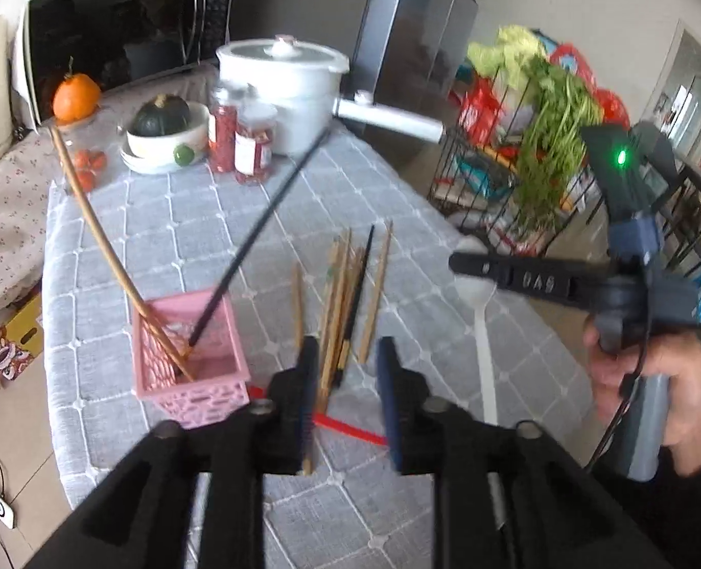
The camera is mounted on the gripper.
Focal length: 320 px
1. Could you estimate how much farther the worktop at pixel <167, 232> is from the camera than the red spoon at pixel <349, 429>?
Approximately 9.9 cm.
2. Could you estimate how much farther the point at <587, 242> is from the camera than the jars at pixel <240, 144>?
Approximately 124.7 cm.
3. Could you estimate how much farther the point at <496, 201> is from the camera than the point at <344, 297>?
Approximately 19.5 cm.
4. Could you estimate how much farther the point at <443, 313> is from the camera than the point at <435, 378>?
Approximately 5.8 cm.
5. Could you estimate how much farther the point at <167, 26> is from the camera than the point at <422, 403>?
Approximately 29.1 cm.
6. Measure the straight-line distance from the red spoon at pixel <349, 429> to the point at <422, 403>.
That's roughly 20.3 cm.
